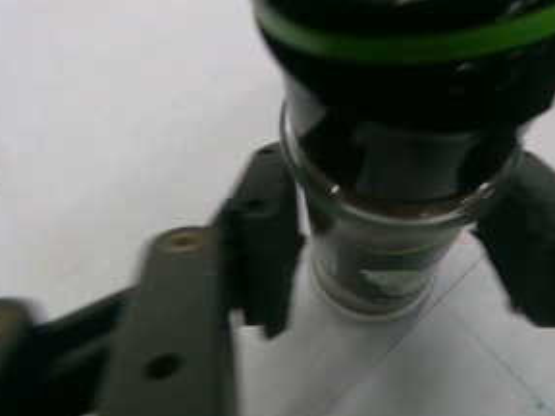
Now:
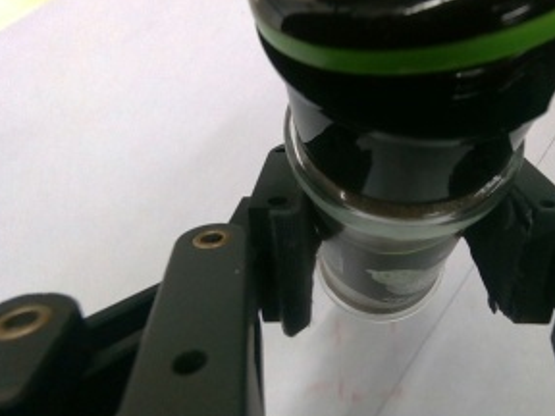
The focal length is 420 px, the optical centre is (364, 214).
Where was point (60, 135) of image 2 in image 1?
out of view
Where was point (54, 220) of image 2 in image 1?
[167, 24]
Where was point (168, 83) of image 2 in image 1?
out of view
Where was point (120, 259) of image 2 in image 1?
[228, 69]
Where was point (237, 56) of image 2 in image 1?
out of view
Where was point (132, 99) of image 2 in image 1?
out of view
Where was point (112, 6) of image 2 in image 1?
out of view
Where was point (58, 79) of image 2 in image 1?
out of view
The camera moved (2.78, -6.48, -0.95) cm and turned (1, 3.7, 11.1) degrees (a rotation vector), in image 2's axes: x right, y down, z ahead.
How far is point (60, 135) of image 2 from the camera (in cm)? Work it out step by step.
Same point in image 1: out of view, so can't triangulate
Estimated depth ~ 21.0 cm
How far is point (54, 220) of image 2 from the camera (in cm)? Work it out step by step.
Same point in image 1: (167, 24)
Lens distortion: small
Corrected for the turn = (167, 24) rotated by (-1, -3.7, -11.1) degrees = (101, 71)
Parallax in y = 71 - 220 = -149 px
Pixels from centre = 71 - 214 = -143 px
Depth = (focal length * move down - pixels from centre * move ahead) / parallax = (420 * (-6.48) - (-143) * (-0.95)) / (-149) = (-2721.6 - 135.85) / (-149) = -2857.45 / (-149) = 19.2 cm
